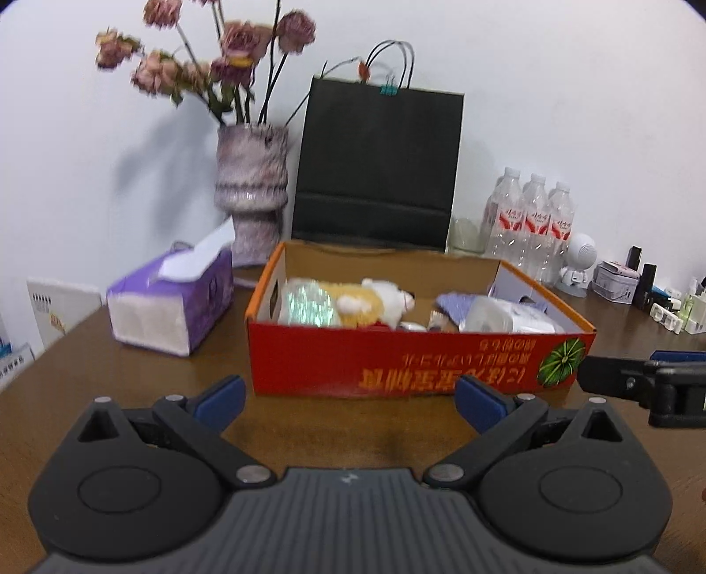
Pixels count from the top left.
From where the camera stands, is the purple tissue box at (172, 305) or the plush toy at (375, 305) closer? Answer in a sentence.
Checking the purple tissue box at (172, 305) against the plush toy at (375, 305), the one with less depth is the purple tissue box.
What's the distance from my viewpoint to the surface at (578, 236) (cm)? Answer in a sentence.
In camera coordinates, the surface at (578, 236) has a depth of 57.1 centimetres.
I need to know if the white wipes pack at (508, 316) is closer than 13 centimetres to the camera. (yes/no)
No.
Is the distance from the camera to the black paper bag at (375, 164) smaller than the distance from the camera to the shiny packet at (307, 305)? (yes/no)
No.
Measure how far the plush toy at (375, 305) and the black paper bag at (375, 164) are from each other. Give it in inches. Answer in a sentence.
From the plush toy at (375, 305) to the black paper bag at (375, 164) it is 11.0 inches.
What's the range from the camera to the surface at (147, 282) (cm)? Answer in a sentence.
From where the picture was taken, the surface at (147, 282) is about 27.2 centimetres away.
